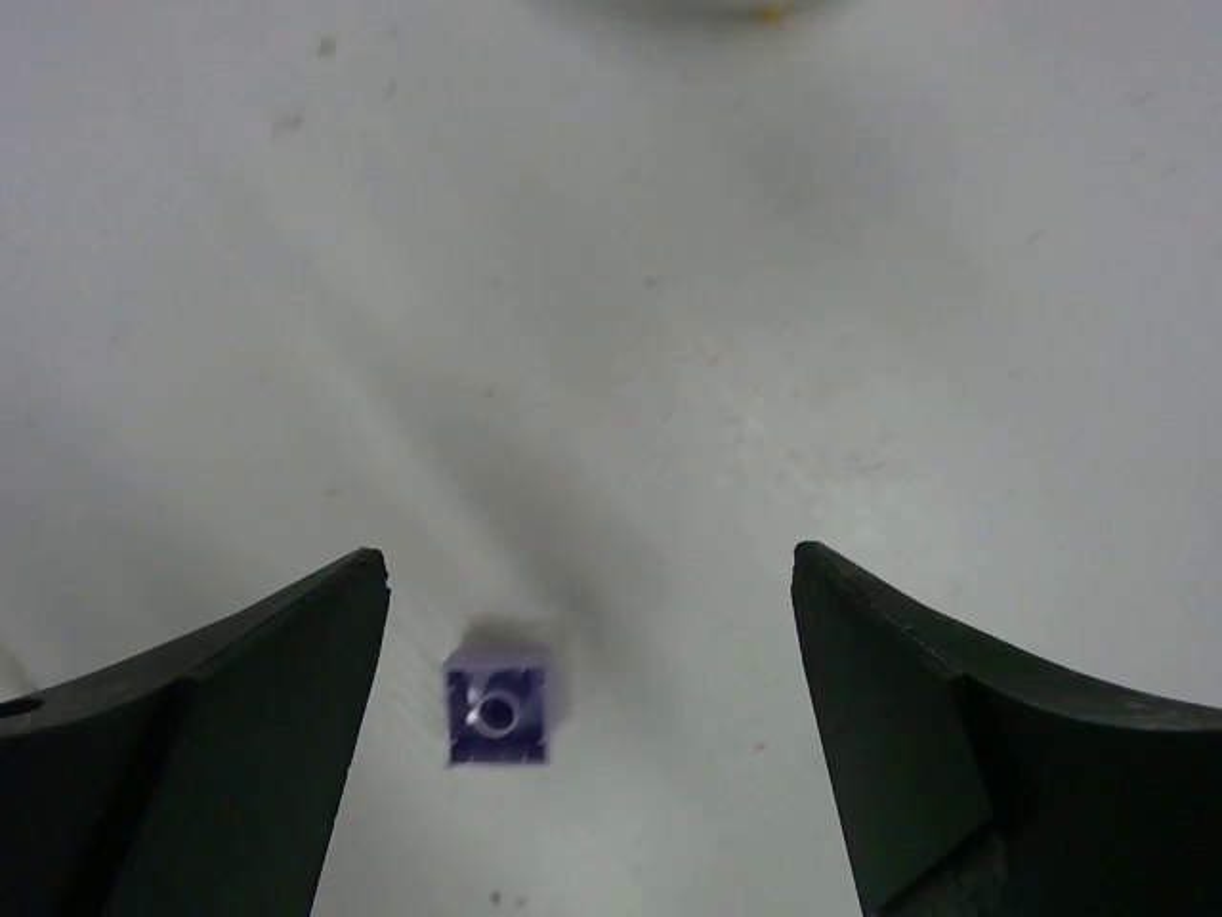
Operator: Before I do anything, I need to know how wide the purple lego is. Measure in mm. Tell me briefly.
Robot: The purple lego: about 30 millimeters.
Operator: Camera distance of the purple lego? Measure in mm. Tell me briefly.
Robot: About 229 millimeters.
